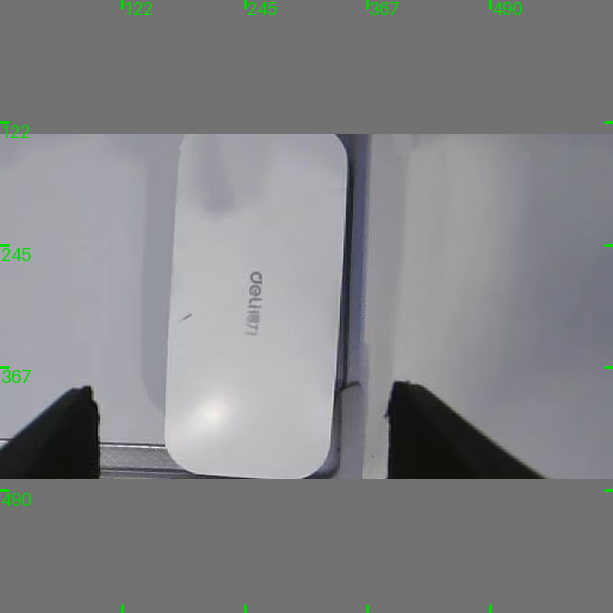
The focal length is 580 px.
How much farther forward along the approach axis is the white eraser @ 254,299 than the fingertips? Around 8.9 centimeters forward.
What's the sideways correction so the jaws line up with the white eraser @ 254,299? Roughly 0.7 centimeters to the right for the white eraser @ 254,299.
